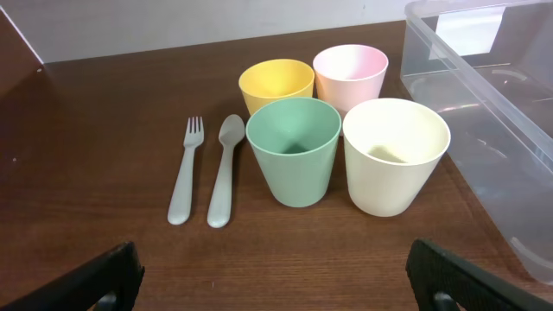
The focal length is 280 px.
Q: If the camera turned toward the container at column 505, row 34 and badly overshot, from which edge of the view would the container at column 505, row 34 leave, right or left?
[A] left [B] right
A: [A] left
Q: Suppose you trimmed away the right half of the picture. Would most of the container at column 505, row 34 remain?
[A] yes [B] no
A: [B] no
